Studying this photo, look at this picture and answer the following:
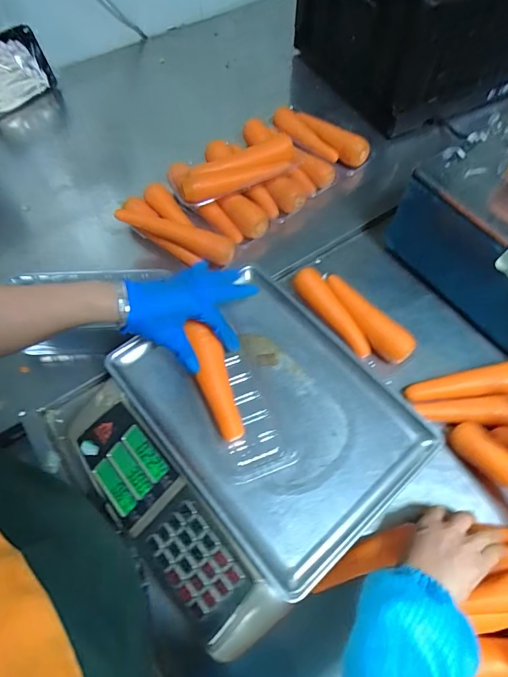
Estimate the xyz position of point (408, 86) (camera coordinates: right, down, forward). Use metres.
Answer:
(0.289, -0.472, 0.779)

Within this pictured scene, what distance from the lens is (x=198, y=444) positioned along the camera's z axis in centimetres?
46.7

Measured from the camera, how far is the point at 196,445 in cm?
46.7

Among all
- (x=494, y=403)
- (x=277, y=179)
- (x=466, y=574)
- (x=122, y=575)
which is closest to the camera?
(x=122, y=575)

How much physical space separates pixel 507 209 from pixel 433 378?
0.264 metres

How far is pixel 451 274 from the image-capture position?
2.503ft

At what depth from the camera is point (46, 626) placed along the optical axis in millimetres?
235

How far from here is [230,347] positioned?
506 millimetres

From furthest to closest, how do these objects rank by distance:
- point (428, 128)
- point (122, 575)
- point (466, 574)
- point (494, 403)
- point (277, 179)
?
point (428, 128) > point (277, 179) > point (494, 403) > point (466, 574) > point (122, 575)

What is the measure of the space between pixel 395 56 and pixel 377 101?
82 mm

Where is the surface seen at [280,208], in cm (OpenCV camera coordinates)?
(4.7, -23.1, 73.7)

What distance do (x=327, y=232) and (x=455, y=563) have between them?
0.548m

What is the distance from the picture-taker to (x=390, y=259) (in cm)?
74.8

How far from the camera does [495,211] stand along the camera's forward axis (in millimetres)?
607

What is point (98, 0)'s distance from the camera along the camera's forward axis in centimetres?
96.5

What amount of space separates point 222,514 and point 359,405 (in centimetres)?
20.1

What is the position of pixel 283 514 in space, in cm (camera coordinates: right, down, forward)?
(3.1, 18.6, 43.9)

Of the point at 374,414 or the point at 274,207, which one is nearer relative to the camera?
the point at 374,414

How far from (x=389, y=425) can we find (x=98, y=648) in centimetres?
35.3

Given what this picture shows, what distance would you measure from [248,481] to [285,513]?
0.051 metres

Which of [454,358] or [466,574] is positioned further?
[454,358]

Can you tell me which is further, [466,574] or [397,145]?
[397,145]

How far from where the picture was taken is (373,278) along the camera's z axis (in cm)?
72.4
